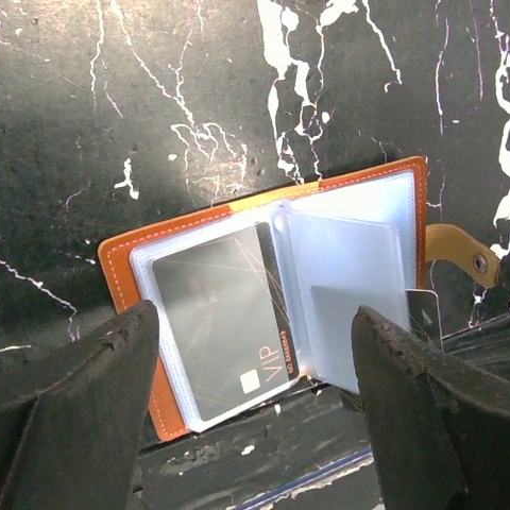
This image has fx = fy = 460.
gripper advance to level with the orange-brown leather cover @ [117, 247]: 37 millimeters
fingertip distance (the black card @ [217, 278]): 51 millimeters
left/right shift for the orange-brown leather cover @ [117, 247]: 54 millimeters left
